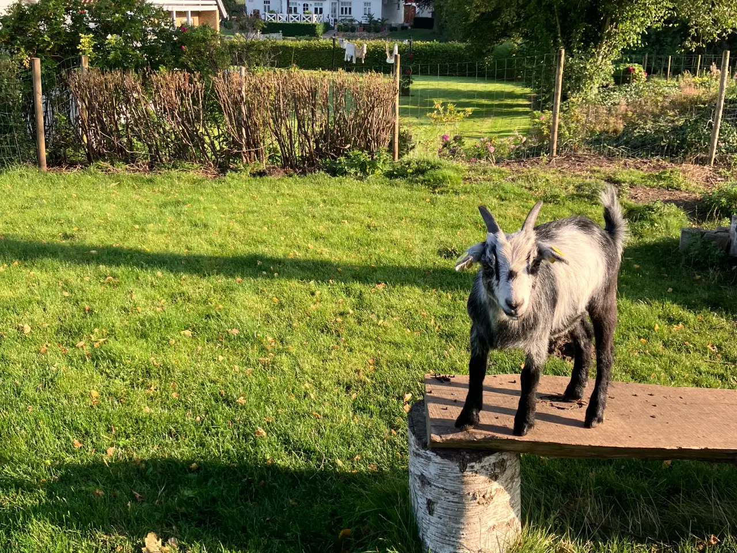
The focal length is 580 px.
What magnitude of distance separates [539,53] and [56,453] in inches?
623

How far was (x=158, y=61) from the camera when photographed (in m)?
12.1

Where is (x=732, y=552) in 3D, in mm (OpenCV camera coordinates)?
(1824, 1382, 2916)

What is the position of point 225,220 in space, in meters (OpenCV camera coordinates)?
(-1.98, -0.78, 8.06)

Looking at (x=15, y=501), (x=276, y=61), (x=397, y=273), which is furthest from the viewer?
(x=276, y=61)

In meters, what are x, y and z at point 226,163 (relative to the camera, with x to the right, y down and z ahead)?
(-2.68, -2.13, 10.97)

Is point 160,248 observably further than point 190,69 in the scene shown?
No

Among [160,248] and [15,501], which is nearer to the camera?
[15,501]

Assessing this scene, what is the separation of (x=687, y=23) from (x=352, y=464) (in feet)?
61.8

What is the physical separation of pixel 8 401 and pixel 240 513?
2.03 m

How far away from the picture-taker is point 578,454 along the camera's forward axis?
9.32 ft

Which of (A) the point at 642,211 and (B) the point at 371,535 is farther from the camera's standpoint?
(A) the point at 642,211

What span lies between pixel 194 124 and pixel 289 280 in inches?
234

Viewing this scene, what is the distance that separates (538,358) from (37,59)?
10817mm

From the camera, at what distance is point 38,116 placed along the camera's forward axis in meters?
10.4

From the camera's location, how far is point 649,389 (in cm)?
349

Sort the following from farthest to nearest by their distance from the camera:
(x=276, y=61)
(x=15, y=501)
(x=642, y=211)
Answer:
(x=276, y=61) > (x=642, y=211) > (x=15, y=501)

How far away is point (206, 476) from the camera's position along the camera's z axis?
352cm

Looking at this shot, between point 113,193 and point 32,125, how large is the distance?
3028 millimetres

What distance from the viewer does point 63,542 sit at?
2.97 m

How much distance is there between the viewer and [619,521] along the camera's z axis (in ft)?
10.4

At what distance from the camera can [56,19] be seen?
11.4 meters

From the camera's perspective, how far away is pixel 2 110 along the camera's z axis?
10516 millimetres
